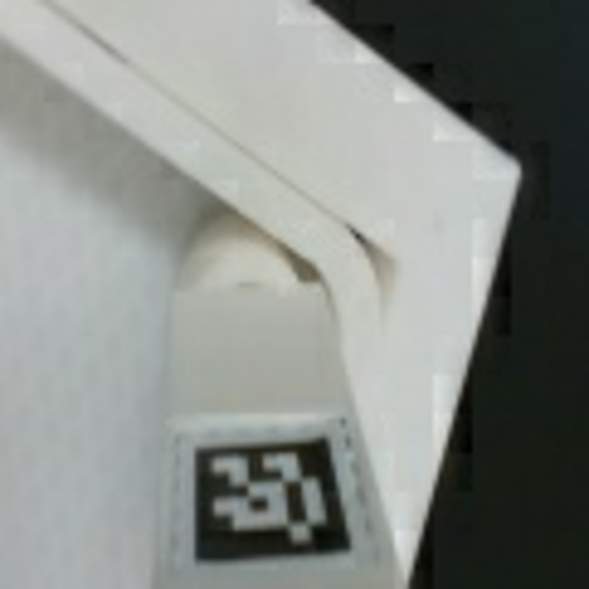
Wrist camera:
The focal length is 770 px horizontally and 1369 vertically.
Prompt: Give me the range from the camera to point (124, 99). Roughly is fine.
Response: Point (124, 99) sits about 15 cm away.

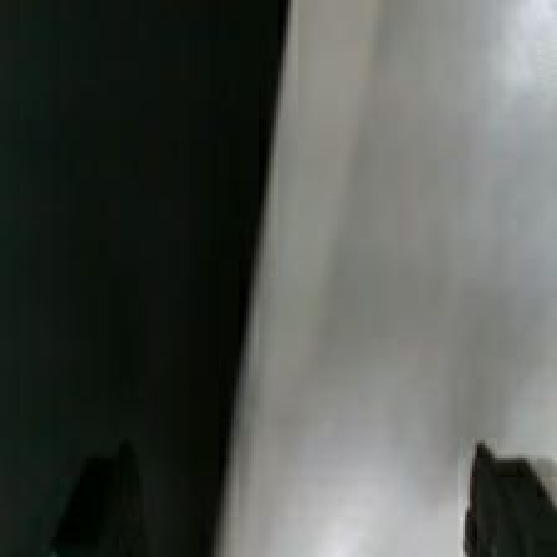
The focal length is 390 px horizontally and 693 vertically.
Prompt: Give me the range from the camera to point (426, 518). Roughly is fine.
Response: Point (426, 518) sits about 11 cm away.

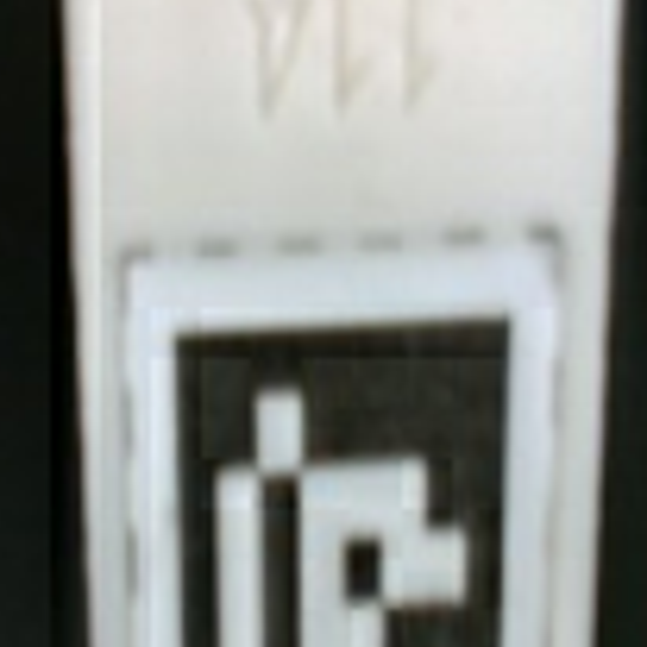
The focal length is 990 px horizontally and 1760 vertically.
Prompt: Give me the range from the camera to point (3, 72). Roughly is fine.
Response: Point (3, 72) sits about 8 cm away.

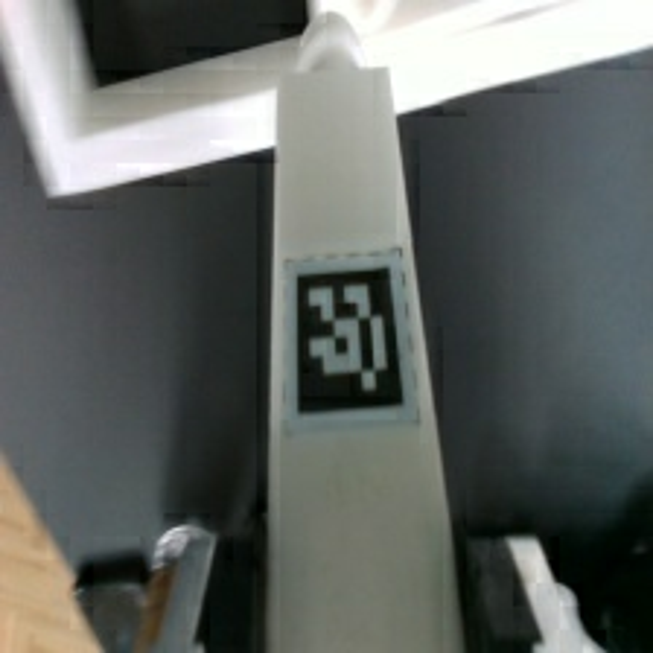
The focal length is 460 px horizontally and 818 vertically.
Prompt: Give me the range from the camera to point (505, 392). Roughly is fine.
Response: Point (505, 392) sits about 41 cm away.

